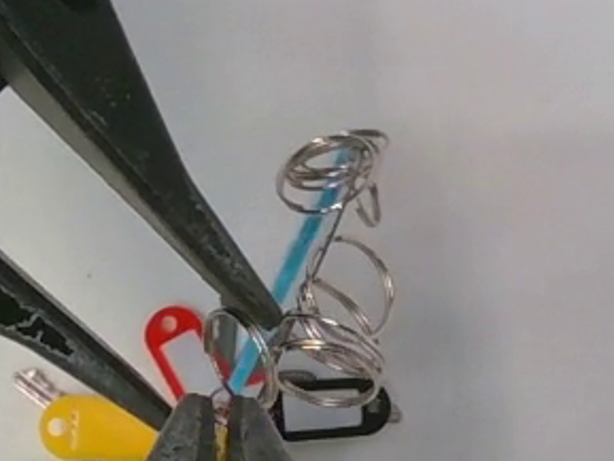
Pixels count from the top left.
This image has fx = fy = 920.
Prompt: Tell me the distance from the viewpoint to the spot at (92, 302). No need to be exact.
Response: Somewhere near 33 cm.

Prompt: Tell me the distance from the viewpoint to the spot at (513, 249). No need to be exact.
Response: Somewhere near 38 cm.

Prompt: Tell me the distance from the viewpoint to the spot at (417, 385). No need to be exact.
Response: Somewhere near 35 cm.

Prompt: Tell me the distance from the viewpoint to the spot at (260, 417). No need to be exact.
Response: Somewhere near 13 cm.

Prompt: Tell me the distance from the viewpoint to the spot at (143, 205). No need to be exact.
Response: Somewhere near 16 cm.

